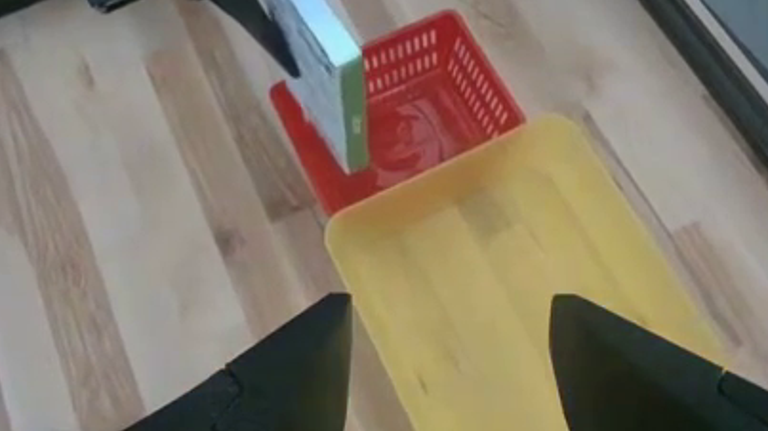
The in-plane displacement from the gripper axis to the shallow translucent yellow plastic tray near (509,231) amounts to 0.075 meters to the right and 0.121 meters down.
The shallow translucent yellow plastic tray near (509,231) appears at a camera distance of 0.460 meters.
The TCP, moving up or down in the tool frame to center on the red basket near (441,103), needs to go 0.039 meters down.
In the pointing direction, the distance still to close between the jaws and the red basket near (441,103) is 0.401 meters.
